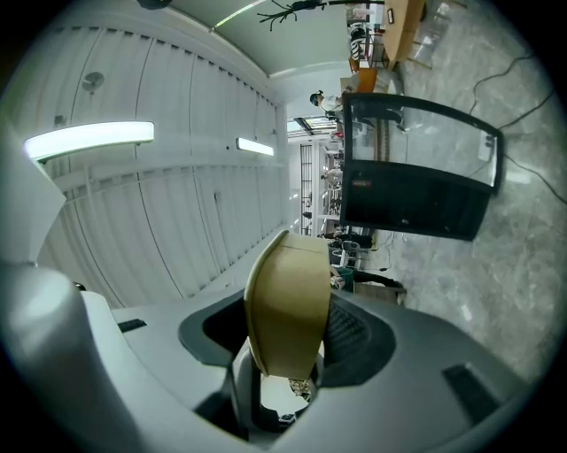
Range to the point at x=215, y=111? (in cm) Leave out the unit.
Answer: 151.8
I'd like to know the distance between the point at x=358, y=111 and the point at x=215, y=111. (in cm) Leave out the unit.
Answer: 209.4
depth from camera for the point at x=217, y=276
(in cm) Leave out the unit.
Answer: 204.5
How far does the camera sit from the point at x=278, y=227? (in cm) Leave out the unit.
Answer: 399.3
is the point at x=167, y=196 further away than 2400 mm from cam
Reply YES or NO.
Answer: NO
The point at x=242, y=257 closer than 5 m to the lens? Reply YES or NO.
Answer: YES
